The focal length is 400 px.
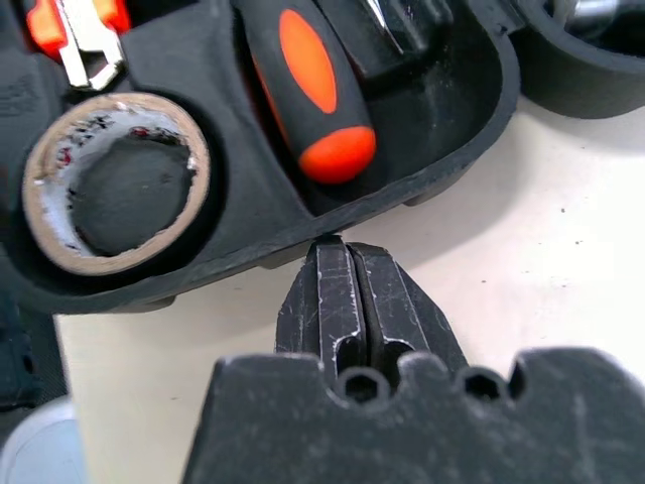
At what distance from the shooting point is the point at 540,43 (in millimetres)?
111

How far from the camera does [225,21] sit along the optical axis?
12.0 centimetres

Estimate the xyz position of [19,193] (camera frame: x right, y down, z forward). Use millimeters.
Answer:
(-85, -13, 113)

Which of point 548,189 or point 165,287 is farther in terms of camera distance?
point 548,189

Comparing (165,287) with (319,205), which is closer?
(165,287)

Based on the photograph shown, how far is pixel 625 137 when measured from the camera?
4.88 inches

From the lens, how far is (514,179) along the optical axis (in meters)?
0.125

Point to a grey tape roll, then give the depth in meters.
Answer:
(116,182), 0.118 meters

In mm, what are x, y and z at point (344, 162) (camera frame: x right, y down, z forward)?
(7, -21, 108)

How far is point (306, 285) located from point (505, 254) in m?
0.072

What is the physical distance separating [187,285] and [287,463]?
6.1 centimetres

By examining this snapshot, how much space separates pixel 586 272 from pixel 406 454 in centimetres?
10.4

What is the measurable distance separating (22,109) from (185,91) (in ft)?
0.171

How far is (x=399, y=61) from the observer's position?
0.119 meters

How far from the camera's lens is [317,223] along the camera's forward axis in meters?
0.090

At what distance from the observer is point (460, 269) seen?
0.119 meters

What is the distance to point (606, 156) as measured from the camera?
12.3cm
